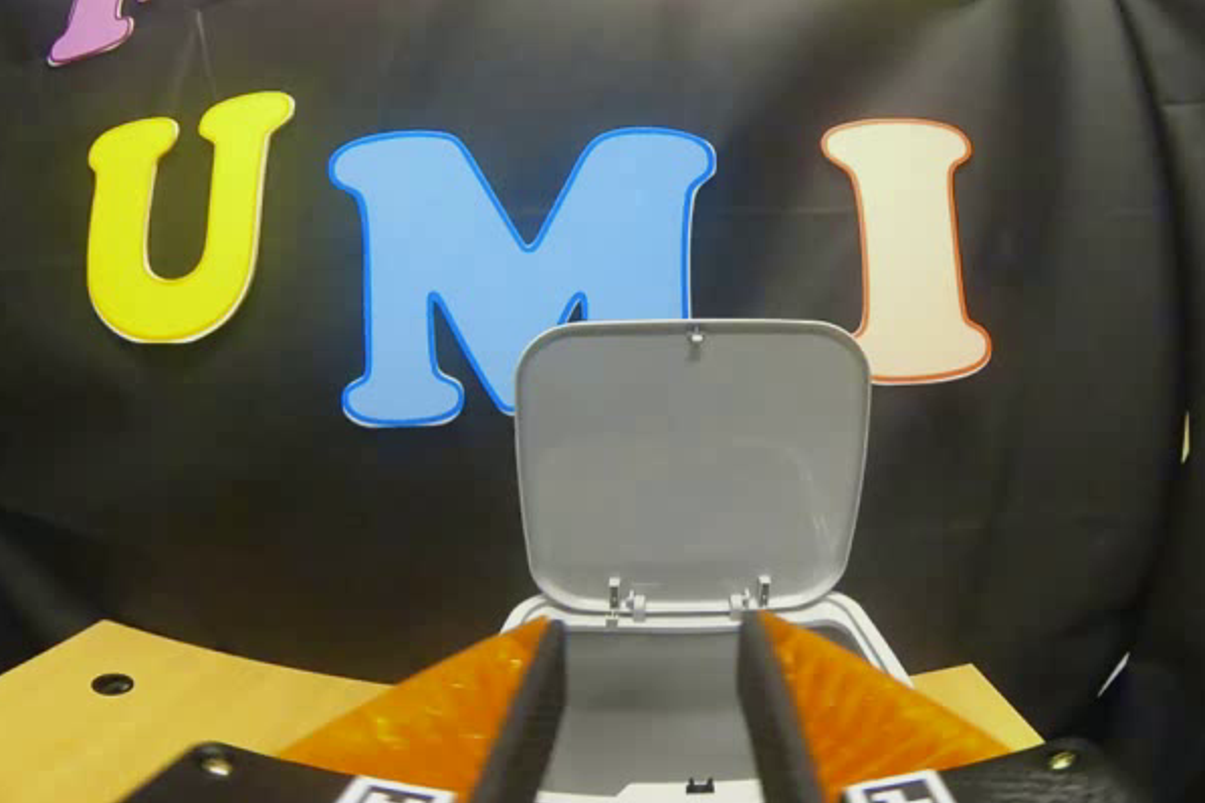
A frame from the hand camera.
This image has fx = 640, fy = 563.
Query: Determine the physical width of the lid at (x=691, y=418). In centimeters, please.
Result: ~19.6 centimeters
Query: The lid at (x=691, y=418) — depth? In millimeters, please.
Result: ~345 millimeters
